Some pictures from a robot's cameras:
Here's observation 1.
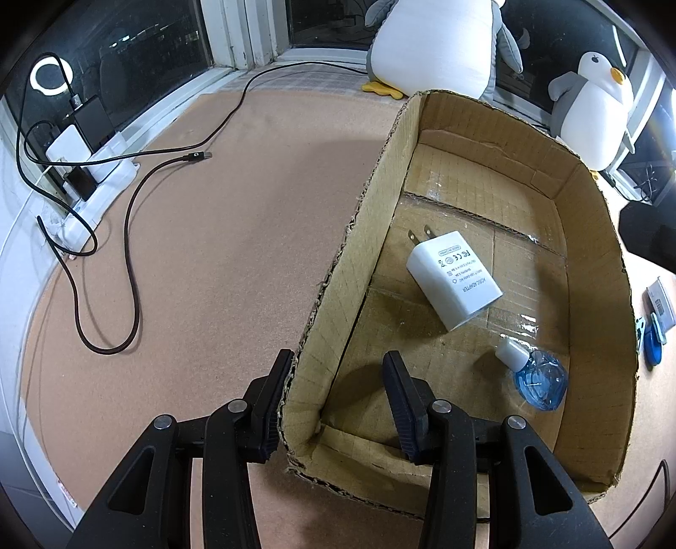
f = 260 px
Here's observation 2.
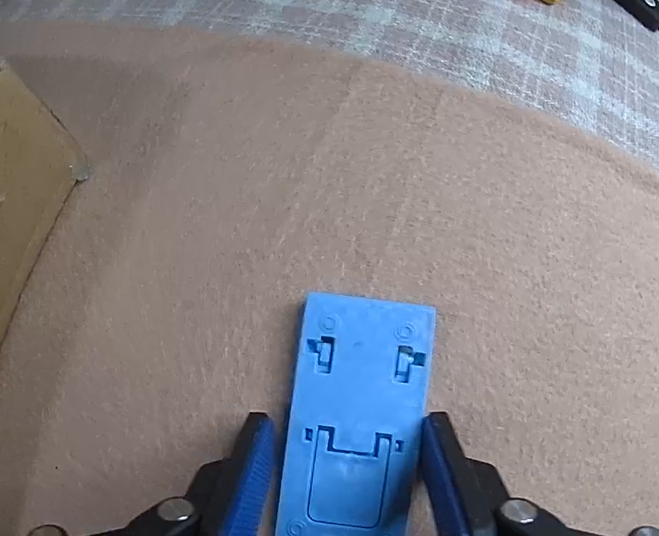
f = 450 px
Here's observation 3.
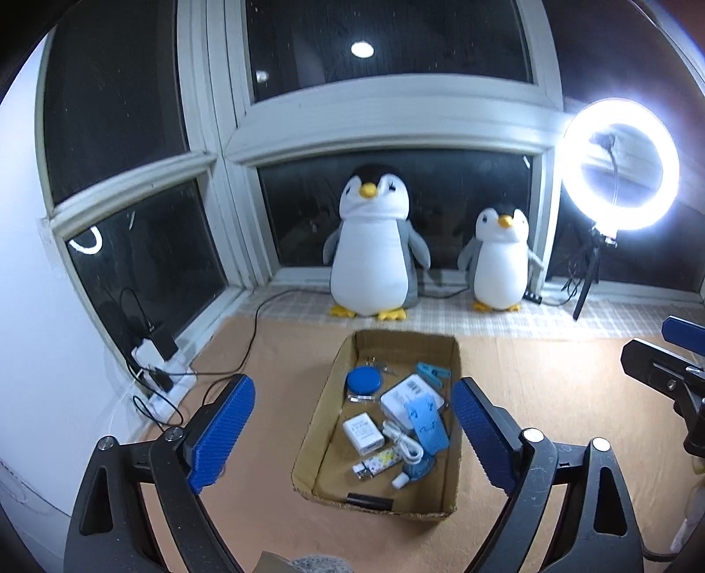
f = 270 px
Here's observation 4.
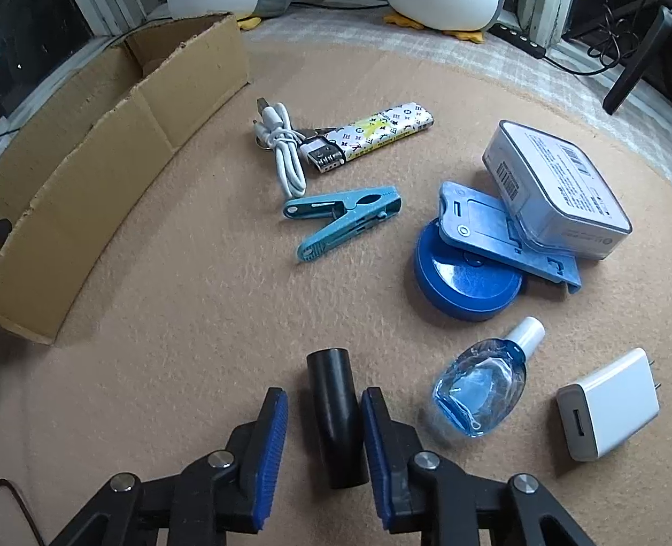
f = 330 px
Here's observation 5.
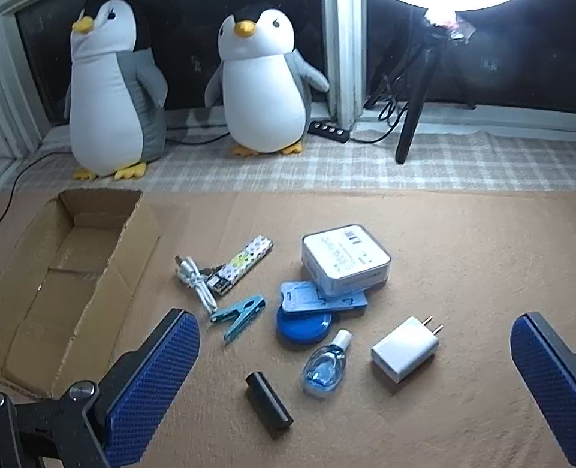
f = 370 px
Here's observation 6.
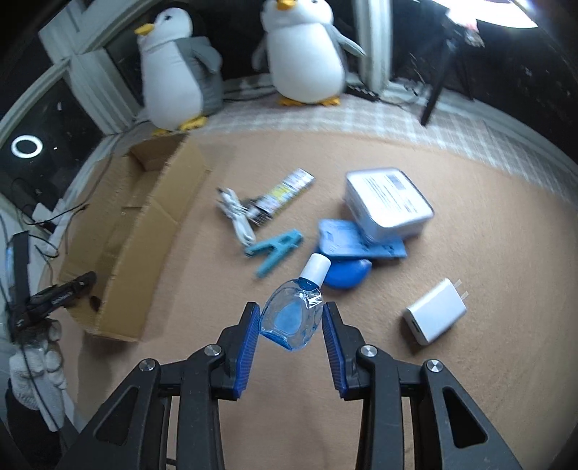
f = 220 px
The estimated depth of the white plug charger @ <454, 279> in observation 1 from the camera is 12.3 centimetres.
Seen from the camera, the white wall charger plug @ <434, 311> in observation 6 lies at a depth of 14.4 centimetres.
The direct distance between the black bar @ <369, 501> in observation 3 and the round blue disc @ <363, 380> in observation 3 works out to 18.3 centimetres.
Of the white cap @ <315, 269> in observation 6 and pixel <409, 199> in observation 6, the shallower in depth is the white cap @ <315, 269> in observation 6.
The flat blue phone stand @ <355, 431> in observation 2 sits 11.3 centimetres from the camera.
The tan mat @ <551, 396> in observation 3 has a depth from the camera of 32.3 centimetres.
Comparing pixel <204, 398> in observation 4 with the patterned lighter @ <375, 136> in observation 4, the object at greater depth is the patterned lighter @ <375, 136> in observation 4.
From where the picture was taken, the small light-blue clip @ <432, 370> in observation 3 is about 39.3 centimetres away.
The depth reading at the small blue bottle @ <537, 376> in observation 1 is 10.7 centimetres.
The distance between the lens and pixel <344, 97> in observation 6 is 32.3 centimetres.
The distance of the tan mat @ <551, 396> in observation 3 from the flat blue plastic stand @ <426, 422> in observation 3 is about 21.8 centimetres.
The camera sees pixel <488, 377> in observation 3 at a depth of 38.4 centimetres.
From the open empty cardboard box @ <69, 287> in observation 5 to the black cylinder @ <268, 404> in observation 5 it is 29.1 centimetres.
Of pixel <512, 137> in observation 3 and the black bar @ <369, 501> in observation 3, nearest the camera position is the black bar @ <369, 501> in observation 3.
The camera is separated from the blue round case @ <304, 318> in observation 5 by 32.9 centimetres.
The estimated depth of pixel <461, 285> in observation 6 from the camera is 16.7 centimetres.
